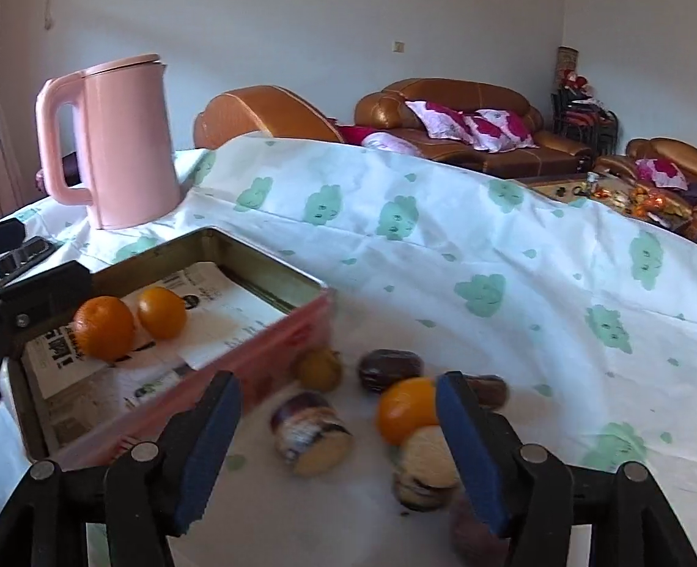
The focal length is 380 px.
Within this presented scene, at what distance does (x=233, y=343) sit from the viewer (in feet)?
0.83

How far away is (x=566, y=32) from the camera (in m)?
3.25

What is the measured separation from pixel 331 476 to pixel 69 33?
2600mm

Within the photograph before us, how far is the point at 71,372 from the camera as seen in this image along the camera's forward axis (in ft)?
0.69

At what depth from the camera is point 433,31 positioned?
2621mm

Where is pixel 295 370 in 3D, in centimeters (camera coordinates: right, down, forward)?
(-3.3, 5.4, 22.6)

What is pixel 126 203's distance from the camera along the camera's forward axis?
40.8 centimetres

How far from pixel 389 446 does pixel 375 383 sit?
0.04 meters

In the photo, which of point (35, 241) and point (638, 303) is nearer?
point (638, 303)

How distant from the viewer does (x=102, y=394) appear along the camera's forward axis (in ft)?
0.66

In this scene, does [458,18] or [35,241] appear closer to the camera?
[35,241]

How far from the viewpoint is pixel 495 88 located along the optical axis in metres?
2.95

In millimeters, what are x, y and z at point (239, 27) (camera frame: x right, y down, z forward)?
(-698, -1671, 1956)

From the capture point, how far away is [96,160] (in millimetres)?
371

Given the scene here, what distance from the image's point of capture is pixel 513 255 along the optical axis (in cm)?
36.2

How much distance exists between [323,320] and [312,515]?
0.386 ft

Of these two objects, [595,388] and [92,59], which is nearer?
[595,388]

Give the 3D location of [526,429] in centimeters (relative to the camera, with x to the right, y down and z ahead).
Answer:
(10.7, 8.7, 19.5)

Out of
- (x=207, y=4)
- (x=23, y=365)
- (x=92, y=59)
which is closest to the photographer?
(x=23, y=365)

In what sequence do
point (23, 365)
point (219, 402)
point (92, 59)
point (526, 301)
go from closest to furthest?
point (219, 402) < point (23, 365) < point (526, 301) < point (92, 59)

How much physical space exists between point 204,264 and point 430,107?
2.51 m

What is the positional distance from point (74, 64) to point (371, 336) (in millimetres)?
2486

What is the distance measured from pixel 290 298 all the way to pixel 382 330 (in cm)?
7.2
